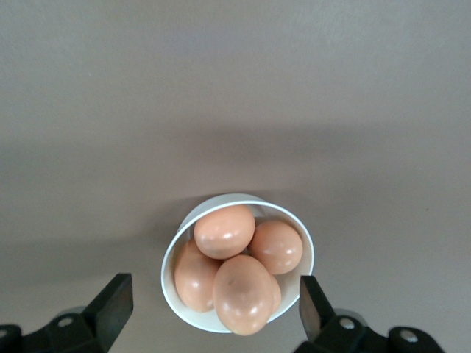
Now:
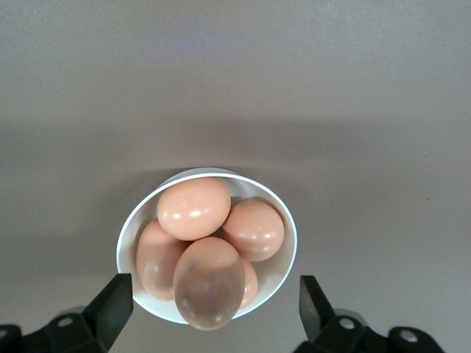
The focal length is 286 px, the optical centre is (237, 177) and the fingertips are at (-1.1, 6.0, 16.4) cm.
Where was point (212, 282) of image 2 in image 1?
[247, 294]
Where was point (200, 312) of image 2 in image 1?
[239, 321]
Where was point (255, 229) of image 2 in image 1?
[278, 246]
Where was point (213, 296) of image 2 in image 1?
[249, 306]
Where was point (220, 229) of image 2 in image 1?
[247, 247]
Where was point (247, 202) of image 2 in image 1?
[269, 222]
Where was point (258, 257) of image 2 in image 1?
[282, 270]
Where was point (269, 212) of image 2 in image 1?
[289, 231]
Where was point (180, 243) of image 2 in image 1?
[215, 262]
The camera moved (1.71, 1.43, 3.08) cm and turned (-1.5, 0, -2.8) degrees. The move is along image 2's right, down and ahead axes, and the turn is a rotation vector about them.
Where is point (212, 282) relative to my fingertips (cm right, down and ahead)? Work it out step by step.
Match in image 1: (247, 294)
Lens distortion: small
Without the rotation = (247, 294) rotated by (1.5, 0, 2.8) degrees = (241, 286)
Shift in x = 241 - 212 = 29 px
Pixels from centre = 241 - 237 = 4 px
Depth = (focal length × move right - pixels from centre × move ahead) / shift = (286 × 1.71 - 4 × 3.08) / 29 = (489.06 - 12.32) / 29 = 476.74 / 29 = 16.4 cm
Right of the camera = (x - centre x) × depth / focal length = (212 - 237) × 16.4 / 286 = -1.4 cm
Down from the camera = (y - centre y) × depth / focal length = (282 - 177) × 16.4 / 286 = 6.0 cm
From the fingertips = (right, down, depth) - fingertips = (-1.4, 6.0, 16.4) - (-1.1, 6.0, 16.4) = (-0.3, 0.0, 0.0) cm
If I closed now, would that point be between the fingertips? yes
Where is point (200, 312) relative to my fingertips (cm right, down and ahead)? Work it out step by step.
Match in image 1: (239, 321)
Lens distortion: small
Without the rotation = (239, 321) rotated by (1.5, 0, 2.8) degrees = (232, 312)
Shift in x = 232 - 200 = 32 px
Pixels from centre = 232 - 237 = -5 px
Depth = (focal length × move right - pixels from centre × move ahead) / shift = (286 × 1.71 - (-5) × 3.08) / 32 = (489.06 - (-15.4)) / 32 = 504.46 / 32 = 15.8 cm
Right of the camera = (x - centre x) × depth / focal length = (200 - 237) × 15.8 / 286 = -2.0 cm
Down from the camera = (y - centre y) × depth / focal length = (312 - 177) × 15.8 / 286 = 7.5 cm
From the fingertips = (right, down, depth) - fingertips = (-2.0, 7.5, 15.8) - (-1.1, 6.0, 16.4) = (-0.9, 1.5, -0.6) cm
If I closed now, would that point be between the fingertips? maybe
